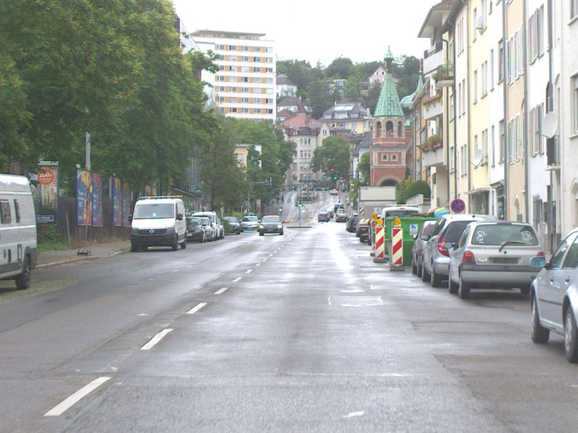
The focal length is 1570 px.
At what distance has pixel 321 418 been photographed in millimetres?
11426

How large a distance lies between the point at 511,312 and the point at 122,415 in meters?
12.9

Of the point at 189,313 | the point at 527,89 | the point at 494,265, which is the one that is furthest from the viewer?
the point at 527,89

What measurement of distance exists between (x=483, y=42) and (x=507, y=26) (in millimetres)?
8754

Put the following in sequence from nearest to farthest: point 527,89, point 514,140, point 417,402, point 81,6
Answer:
point 417,402, point 81,6, point 527,89, point 514,140

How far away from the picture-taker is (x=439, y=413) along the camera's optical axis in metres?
11.8

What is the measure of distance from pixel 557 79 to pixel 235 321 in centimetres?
3377

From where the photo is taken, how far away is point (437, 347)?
56.8 feet

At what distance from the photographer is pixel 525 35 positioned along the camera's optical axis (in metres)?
61.6

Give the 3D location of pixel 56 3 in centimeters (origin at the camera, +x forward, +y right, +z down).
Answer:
(3515, -519, -472)

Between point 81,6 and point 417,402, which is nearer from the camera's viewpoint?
point 417,402

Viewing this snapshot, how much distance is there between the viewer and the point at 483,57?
7609 cm

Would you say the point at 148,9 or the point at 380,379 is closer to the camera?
the point at 380,379

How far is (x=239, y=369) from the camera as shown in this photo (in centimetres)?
1520

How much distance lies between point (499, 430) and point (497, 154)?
61.1 metres

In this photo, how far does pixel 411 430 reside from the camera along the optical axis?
1088 cm

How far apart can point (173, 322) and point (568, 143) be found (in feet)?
100

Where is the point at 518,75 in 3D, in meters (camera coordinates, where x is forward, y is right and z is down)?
(64.13, 9.41, -5.78)

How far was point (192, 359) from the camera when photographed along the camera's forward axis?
15.9m

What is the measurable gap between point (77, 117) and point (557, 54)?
53.8ft

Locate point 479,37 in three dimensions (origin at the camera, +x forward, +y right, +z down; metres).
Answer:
(77.10, 9.41, -8.79)

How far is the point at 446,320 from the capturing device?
21.7 meters

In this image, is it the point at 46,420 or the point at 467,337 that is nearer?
the point at 46,420
